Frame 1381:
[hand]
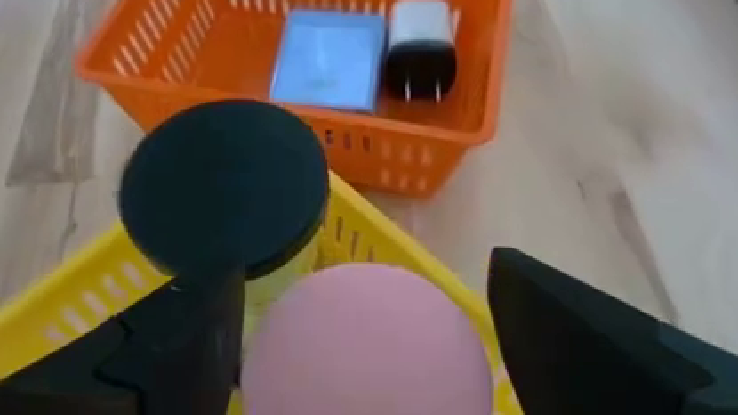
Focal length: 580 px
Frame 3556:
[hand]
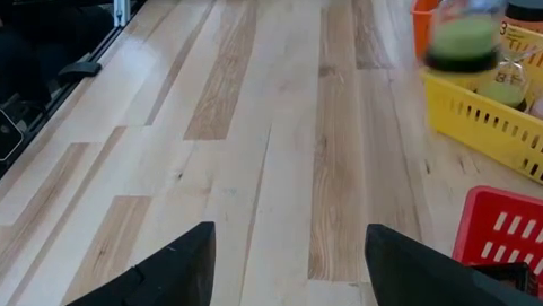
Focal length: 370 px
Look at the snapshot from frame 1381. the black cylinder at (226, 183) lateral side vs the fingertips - Left
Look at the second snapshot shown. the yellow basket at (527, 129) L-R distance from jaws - Right by 17 cm
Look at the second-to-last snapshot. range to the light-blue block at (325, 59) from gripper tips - 15 cm
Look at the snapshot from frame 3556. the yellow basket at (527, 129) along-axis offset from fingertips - 15 cm
